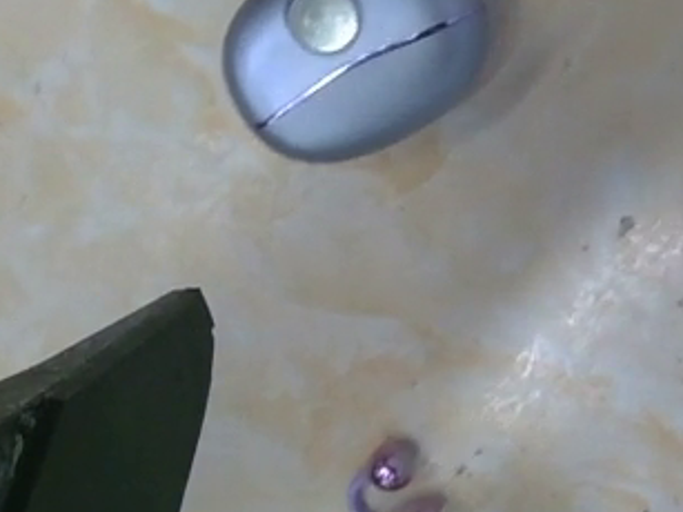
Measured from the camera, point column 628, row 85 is 22.9 centimetres away.
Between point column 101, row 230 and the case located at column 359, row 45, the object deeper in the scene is point column 101, row 230.
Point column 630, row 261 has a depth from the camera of 24.2 centimetres.
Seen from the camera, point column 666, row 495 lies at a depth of 25.9 centimetres.
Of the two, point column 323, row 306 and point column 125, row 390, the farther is point column 323, row 306.
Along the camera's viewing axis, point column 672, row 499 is 25.9 centimetres out.
